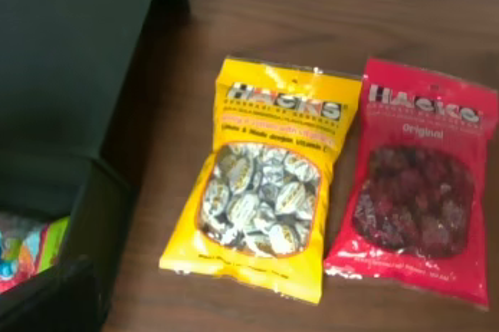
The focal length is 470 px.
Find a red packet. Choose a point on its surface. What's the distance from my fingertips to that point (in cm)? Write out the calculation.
Where the fingertips would meet: at (318, 291), depth ≈ 9.5 cm
Red packet: at (411, 232), depth ≈ 32.2 cm
Forward = object depth − fingertip depth = 32.2 − 9.5 = 22.7 cm
Right of the fingertips ≈ 6.4 cm
Down from the fingertips ≈ 4.3 cm
Distance = √(forward² + right² + down²) = √(22.7² + 6.4² + 4.3²) = 24.0 cm
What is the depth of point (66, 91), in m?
0.296
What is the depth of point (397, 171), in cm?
33.7
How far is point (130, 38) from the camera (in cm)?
31.4
